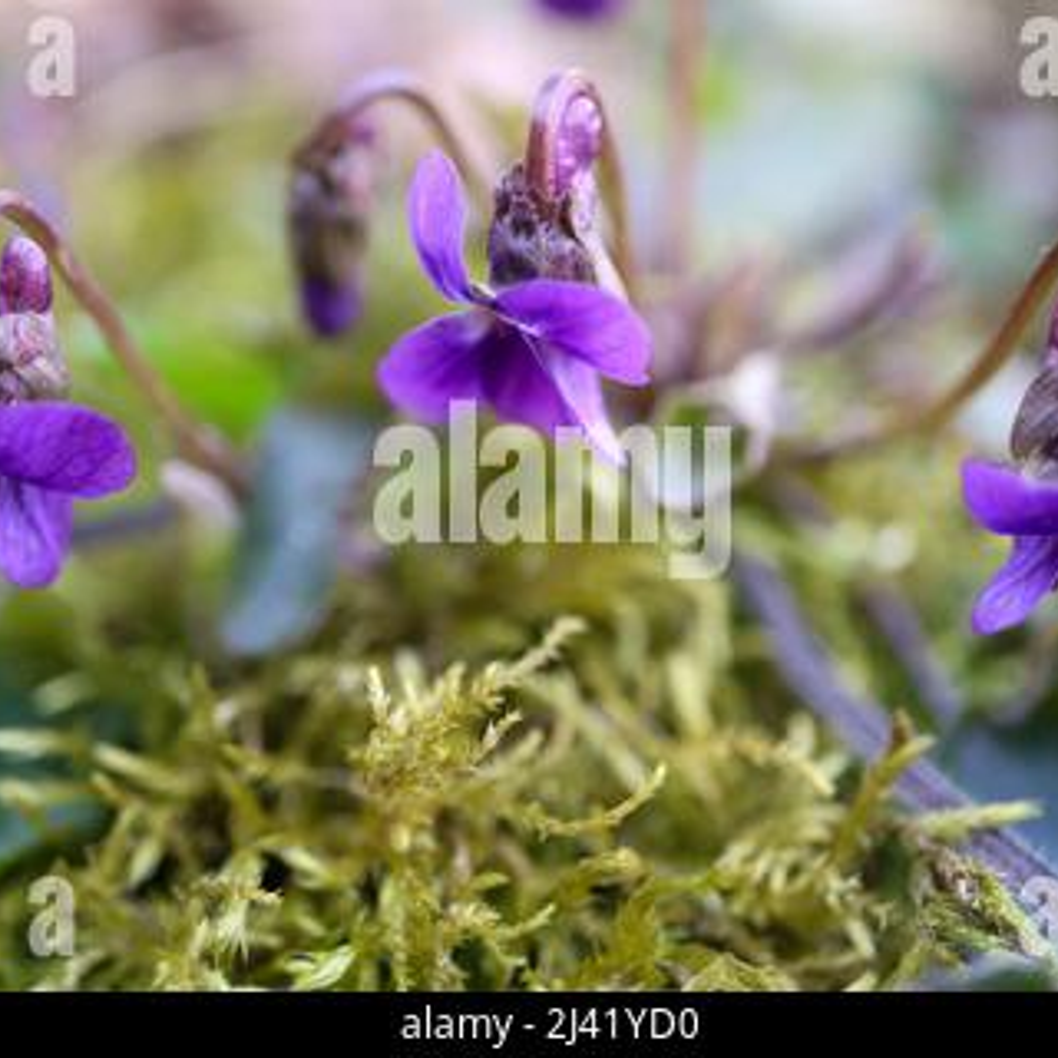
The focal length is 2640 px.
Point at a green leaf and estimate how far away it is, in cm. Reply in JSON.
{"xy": [292, 530], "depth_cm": 18.5}
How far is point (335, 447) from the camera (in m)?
0.193
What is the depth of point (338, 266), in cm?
18.5
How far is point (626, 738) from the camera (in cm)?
18.1
